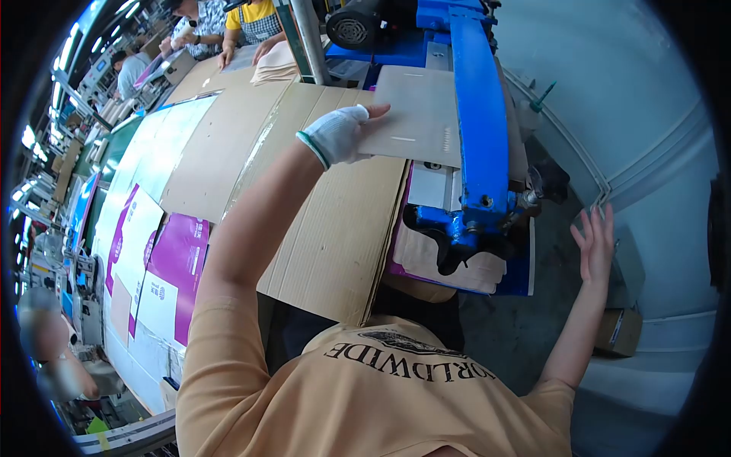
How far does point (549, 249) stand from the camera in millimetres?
1267

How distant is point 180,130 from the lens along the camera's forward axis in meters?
0.61

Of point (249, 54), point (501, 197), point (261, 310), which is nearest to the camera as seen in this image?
point (501, 197)

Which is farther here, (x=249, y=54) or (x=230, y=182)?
(x=249, y=54)

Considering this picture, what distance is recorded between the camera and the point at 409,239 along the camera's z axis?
0.44m

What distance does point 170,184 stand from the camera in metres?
0.54

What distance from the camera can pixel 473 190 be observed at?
0.18m

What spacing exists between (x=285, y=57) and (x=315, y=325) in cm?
80.9

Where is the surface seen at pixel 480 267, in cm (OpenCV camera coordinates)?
(21.5, 6.8, 41.5)

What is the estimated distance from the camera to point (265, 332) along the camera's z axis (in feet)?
1.94

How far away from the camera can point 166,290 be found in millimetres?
444

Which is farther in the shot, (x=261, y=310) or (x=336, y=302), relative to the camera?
(x=261, y=310)

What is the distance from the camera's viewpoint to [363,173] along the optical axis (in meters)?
0.48

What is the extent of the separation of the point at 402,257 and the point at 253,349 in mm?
310

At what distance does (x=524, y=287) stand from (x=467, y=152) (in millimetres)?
429

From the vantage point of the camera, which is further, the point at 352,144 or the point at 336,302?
the point at 336,302

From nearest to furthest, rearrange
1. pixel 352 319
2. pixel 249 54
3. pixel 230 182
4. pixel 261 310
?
pixel 352 319 → pixel 230 182 → pixel 261 310 → pixel 249 54

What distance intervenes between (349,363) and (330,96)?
60.6cm

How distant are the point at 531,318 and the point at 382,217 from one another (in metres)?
1.42

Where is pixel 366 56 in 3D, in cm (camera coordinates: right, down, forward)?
(-0.7, -49.8, 52.8)

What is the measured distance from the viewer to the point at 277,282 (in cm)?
43.2

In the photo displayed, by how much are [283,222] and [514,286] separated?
49.0 cm

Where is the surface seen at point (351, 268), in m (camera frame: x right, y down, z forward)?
(-0.032, 0.066, 0.428)
